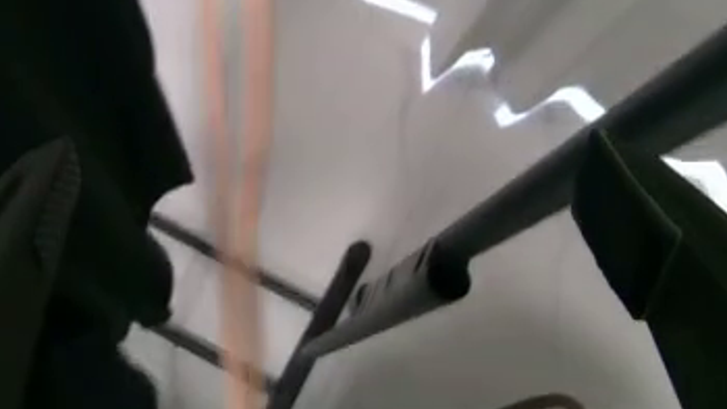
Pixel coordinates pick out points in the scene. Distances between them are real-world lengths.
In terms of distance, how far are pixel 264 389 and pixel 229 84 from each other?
519 millimetres

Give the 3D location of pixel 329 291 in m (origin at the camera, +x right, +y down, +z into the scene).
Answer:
(-0.059, 0.138, 1.087)

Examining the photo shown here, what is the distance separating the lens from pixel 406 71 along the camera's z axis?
4.032ft

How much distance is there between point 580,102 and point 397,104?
328mm

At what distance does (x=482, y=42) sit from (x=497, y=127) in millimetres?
154

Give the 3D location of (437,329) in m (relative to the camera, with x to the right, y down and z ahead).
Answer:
(0.116, 0.202, 1.133)

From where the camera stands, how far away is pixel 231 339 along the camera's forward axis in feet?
3.476

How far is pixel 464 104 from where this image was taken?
4.033ft

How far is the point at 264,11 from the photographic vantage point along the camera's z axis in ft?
3.957

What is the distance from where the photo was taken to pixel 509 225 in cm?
31.5

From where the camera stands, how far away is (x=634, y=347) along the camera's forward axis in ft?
3.908

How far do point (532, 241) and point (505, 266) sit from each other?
0.068 meters

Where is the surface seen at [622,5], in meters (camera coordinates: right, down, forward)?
(0.362, -0.284, 0.985)

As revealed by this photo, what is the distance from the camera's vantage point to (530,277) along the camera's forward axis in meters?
1.185

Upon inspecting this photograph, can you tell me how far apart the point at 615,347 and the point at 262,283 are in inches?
23.54

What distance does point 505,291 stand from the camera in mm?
1171

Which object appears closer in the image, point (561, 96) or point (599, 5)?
point (599, 5)

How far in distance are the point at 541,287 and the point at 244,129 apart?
0.571 m

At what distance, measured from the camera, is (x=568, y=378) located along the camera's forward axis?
1.155 m
